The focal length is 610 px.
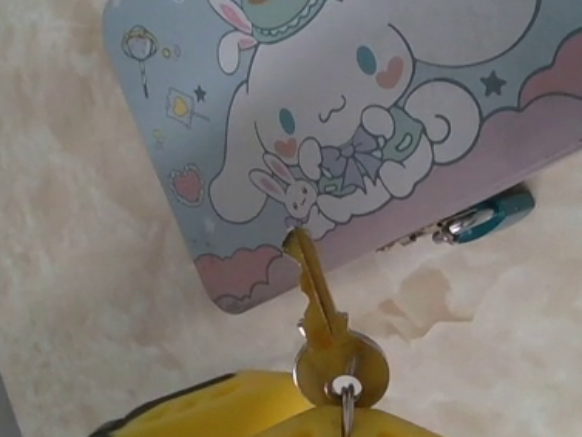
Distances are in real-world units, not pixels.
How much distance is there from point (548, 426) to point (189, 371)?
0.759 feet

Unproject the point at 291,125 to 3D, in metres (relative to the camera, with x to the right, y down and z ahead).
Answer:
(0.000, -0.028, 0.184)

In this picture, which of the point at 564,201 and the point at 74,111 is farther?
the point at 74,111

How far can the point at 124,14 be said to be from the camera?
0.23m

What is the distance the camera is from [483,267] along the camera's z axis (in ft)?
0.76

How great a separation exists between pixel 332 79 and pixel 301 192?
0.04 m

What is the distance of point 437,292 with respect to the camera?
0.813ft

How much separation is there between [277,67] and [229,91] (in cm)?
2.3

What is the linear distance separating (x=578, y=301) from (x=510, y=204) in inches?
1.76

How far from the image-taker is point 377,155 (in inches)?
6.46

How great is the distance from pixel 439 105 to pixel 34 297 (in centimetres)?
46.6

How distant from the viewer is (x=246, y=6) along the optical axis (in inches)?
7.32

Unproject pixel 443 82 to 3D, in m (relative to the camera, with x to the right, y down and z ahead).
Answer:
(0.038, -0.033, 0.146)

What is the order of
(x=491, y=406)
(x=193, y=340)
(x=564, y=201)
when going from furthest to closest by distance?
1. (x=193, y=340)
2. (x=491, y=406)
3. (x=564, y=201)

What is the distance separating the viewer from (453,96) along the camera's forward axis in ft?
0.48

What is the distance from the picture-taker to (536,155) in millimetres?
134

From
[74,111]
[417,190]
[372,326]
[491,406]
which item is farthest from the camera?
[74,111]

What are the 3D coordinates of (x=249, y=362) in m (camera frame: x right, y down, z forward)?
(-0.023, 0.080, 0.345)

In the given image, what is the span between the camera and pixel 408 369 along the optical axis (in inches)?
10.51

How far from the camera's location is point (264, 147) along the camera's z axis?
193 millimetres

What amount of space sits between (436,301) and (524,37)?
0.14 meters

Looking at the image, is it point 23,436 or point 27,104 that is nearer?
point 27,104

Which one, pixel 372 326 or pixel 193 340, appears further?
pixel 193 340
